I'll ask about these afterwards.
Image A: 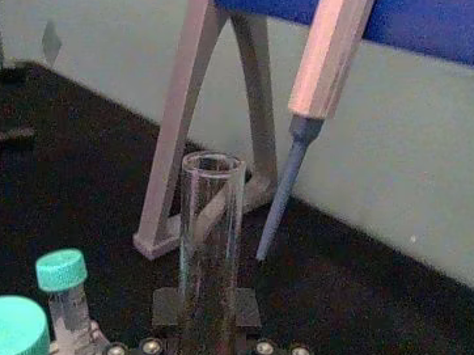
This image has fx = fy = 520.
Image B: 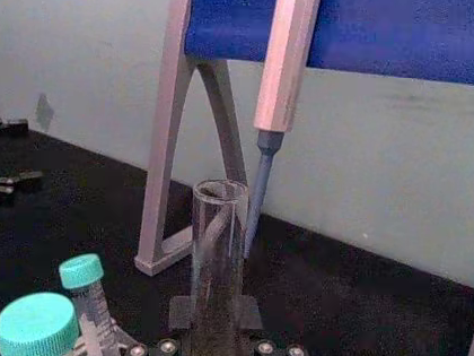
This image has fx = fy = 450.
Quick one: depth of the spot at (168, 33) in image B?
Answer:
38.1 cm.
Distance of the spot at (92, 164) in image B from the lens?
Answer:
68.2 cm.
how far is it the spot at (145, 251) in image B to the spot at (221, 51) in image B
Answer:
20.0 cm.
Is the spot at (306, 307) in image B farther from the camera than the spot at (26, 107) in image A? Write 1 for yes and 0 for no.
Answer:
0
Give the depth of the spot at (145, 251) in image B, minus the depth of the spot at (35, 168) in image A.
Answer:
-11.0 cm.
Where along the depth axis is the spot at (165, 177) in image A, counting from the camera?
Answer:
40.2 cm.
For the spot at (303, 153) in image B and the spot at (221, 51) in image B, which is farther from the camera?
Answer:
The spot at (303, 153) in image B.
